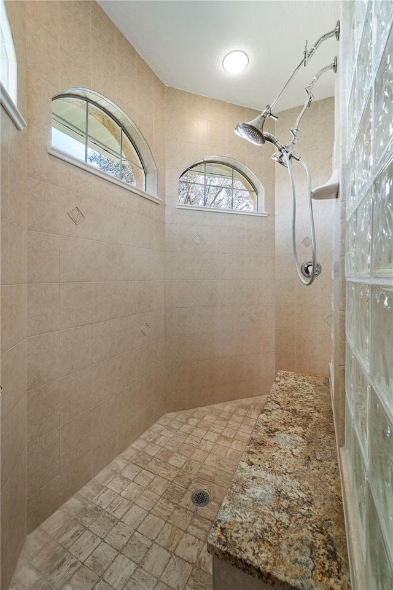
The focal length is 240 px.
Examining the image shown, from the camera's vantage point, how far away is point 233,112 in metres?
2.65

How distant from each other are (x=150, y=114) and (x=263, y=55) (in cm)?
106

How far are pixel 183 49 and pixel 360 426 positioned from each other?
2774 millimetres

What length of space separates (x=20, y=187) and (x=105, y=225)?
59 cm

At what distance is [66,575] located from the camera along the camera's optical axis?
1139 millimetres

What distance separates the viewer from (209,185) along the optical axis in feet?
8.93

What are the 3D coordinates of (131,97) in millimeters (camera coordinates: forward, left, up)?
(2020, 534, 1628)

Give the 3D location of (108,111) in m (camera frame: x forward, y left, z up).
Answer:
(1.97, 0.70, 1.47)

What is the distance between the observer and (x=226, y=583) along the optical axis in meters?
0.69

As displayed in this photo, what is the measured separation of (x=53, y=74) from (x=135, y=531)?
2.64 metres

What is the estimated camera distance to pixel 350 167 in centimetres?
73

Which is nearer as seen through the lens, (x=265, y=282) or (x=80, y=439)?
(x=80, y=439)

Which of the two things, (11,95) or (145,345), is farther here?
(145,345)

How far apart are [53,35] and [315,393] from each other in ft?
8.82

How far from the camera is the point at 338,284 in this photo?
925mm

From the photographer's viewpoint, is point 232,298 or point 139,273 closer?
point 139,273

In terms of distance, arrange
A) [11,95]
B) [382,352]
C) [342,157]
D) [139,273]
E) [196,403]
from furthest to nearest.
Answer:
[196,403] → [139,273] → [11,95] → [342,157] → [382,352]

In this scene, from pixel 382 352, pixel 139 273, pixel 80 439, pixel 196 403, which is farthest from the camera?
pixel 196 403

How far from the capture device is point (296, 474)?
918 mm

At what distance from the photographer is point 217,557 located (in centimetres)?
68

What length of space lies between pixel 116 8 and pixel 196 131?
40.5 inches

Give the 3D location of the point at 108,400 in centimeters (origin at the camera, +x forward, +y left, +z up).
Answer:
(184, 66, -79)

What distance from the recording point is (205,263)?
259 centimetres
